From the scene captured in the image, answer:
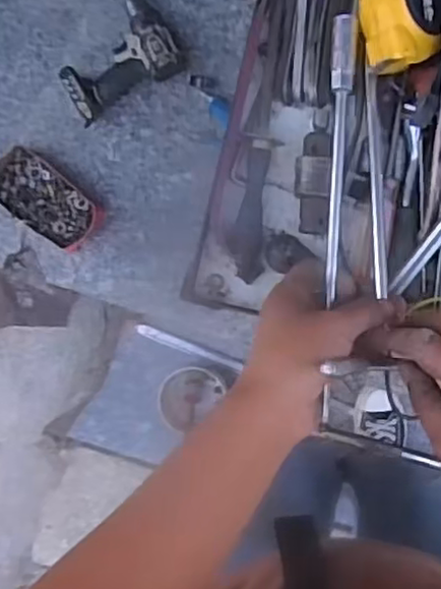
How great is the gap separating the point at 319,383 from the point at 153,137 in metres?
0.89

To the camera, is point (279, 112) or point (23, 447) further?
point (23, 447)

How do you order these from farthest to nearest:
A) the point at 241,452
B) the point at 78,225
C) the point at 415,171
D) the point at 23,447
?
the point at 23,447 > the point at 78,225 > the point at 415,171 > the point at 241,452

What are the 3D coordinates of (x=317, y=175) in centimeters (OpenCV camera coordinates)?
(7.0, -8.4, 48.9)

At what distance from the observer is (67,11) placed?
1.22m

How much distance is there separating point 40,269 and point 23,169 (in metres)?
0.17

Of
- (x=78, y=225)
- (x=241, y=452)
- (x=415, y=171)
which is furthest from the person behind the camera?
(x=78, y=225)

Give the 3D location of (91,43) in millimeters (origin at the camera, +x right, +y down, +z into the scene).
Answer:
(-210, -419, 1220)

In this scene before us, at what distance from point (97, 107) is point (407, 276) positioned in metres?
0.85

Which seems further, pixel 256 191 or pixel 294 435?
pixel 256 191

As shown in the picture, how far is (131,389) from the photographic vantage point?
1443mm

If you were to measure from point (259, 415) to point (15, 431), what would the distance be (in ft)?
3.82

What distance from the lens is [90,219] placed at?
3.998 ft

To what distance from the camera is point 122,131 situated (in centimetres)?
121.5

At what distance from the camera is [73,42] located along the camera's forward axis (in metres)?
1.23

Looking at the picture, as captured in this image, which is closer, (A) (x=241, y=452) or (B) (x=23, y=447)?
(A) (x=241, y=452)

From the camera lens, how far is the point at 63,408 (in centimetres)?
142.5

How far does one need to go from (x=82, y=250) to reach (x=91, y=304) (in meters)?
0.16

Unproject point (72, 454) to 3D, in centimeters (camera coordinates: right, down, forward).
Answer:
(-30.8, 34.0, 148.5)

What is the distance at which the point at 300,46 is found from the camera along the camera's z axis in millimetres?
491

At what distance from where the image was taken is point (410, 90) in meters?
0.48

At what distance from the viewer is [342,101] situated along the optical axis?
46.6 cm

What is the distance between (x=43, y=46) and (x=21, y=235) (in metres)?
0.32
